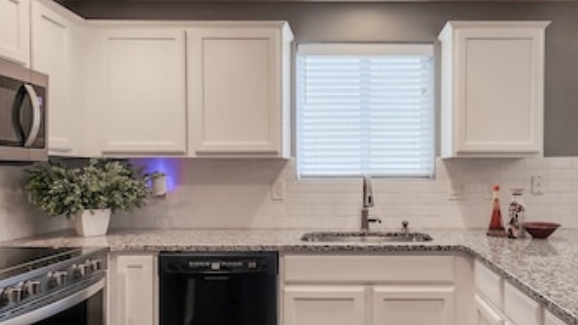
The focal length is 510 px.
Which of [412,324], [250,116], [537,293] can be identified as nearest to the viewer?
[537,293]

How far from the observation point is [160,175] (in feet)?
10.7

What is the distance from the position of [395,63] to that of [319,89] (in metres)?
0.53

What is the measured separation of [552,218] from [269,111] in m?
1.91

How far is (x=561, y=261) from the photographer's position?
1.91 meters

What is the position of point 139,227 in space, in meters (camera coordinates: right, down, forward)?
(-0.95, 0.42, 3.32)

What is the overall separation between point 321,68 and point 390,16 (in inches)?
21.6

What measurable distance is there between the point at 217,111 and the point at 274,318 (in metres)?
1.23

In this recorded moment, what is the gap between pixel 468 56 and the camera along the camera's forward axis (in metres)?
2.89

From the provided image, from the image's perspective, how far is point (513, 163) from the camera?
3131mm

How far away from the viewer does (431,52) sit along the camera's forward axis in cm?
325

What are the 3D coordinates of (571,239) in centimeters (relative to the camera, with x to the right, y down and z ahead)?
(153, 42, 259)

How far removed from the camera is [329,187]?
3.23 metres

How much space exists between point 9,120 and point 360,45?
2023mm

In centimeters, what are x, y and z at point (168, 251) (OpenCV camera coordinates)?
(-60, 45, 259)

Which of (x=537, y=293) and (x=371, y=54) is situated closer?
(x=537, y=293)

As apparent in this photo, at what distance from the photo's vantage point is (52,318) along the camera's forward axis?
204 centimetres

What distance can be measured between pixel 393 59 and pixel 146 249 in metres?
1.92

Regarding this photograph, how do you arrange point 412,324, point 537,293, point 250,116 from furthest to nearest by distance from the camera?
point 250,116
point 412,324
point 537,293

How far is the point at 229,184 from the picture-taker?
3301 mm

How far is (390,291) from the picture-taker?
251cm

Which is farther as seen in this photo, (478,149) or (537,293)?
(478,149)

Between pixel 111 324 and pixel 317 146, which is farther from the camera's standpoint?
pixel 317 146
